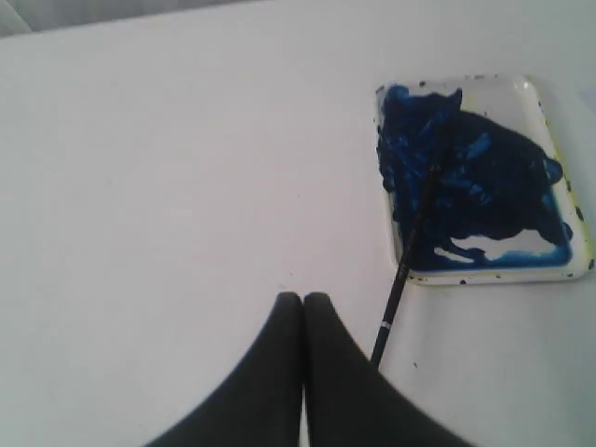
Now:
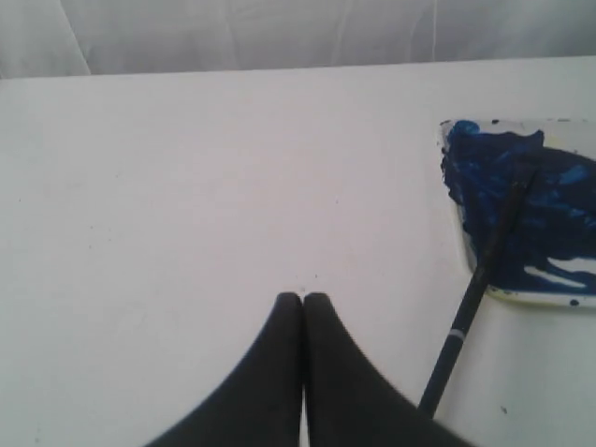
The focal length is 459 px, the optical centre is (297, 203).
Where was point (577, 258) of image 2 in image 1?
[471, 235]
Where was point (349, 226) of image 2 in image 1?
[309, 222]
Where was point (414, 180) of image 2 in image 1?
[355, 164]
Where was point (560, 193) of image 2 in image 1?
[467, 169]
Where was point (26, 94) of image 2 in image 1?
out of view
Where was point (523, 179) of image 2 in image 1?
[440, 155]
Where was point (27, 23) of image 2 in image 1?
out of view
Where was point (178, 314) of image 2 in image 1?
[199, 322]
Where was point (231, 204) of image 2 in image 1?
[213, 210]
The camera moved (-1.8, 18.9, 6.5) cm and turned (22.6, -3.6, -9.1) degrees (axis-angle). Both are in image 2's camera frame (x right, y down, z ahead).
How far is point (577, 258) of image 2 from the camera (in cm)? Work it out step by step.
Same point in image 1: (471, 235)
Lens distortion: small
Without the rotation = (471, 235) rotated by (-22.6, 3.6, 9.1) degrees = (506, 472)
Disparity in y = 472 - 258 = 214 px
Pixels from centre = 472 - 203 = 269 px
Depth = (focal length * move down - pixels from centre * move ahead) / disparity = (459 * 18.9 - 269 * 6.5) / 214 = (8675.1 - 1748.5) / 214 = 6926.6 / 214 = 32.4 cm
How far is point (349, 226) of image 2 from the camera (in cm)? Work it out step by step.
Same point in image 1: (309, 222)
Lens distortion: small
Without the rotation = (309, 222) rotated by (-22.6, 3.6, 9.1) degrees = (322, 421)
Disparity in y = 421 - 226 = 195 px
Pixels from centre = 421 - 203 = 218 px
Depth = (focal length * move down - pixels from centre * move ahead) / disparity = (459 * 18.9 - 218 * 6.5) / 195 = (8675.1 - 1417) / 195 = 7258.1 / 195 = 37.2 cm
